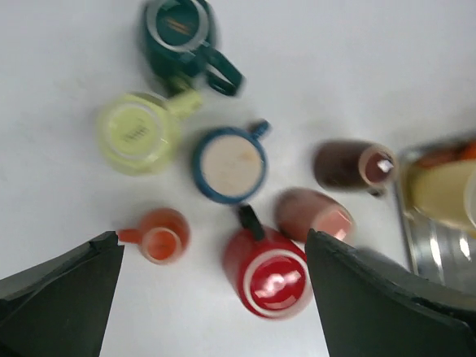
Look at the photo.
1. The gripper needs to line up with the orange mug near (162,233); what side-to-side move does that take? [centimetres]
6 cm left or so.
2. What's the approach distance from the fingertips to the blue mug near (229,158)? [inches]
I'd say 6 in.
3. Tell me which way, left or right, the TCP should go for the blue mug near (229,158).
The blue mug near (229,158)? right.
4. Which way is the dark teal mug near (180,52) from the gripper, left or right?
For the dark teal mug near (180,52), it's left.
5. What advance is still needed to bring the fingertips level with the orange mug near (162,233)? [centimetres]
Approx. 10 cm.
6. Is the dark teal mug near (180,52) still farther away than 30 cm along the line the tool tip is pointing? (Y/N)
N
